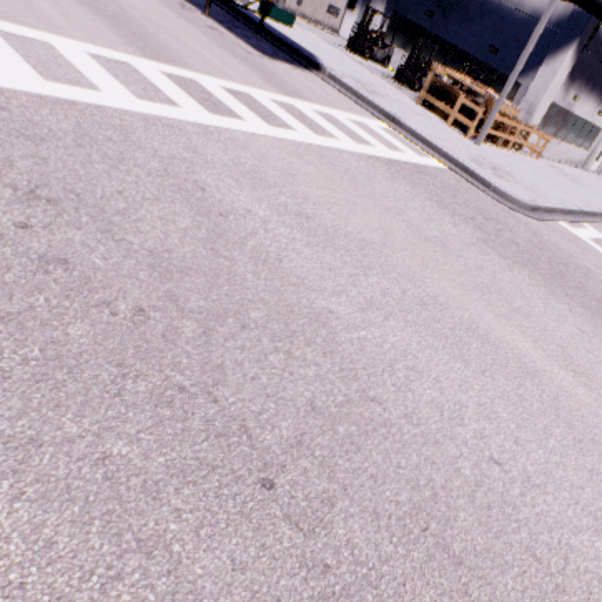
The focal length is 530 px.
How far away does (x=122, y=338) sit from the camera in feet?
15.1

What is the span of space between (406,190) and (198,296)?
25.1 ft

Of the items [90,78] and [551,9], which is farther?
[551,9]

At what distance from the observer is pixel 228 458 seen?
12.8 feet

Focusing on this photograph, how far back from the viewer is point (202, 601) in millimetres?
2940

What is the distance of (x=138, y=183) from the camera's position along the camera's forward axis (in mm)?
7126

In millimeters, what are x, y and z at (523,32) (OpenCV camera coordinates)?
(10626, -12561, 25571)

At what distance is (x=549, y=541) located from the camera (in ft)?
13.8

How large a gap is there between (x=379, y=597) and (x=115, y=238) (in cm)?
432

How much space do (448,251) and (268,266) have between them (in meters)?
4.37

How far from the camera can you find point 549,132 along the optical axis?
92.1ft

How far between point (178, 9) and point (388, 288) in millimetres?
14773

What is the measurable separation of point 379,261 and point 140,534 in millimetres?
5635

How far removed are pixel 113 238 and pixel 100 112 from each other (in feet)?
11.7

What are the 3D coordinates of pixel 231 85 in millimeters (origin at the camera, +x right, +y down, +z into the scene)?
(-1425, -4773, 13188)

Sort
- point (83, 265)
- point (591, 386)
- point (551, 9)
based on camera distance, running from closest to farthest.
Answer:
point (83, 265), point (591, 386), point (551, 9)

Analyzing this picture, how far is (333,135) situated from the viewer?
13.3 meters

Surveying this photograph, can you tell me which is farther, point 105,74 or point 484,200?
point 484,200

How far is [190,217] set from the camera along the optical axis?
6.90 meters

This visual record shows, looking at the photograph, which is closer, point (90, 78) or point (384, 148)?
point (90, 78)

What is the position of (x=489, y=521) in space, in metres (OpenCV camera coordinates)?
(1.62, 1.89, 4.19)

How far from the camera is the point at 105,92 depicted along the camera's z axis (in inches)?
370

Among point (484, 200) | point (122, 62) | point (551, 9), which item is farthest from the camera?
point (551, 9)
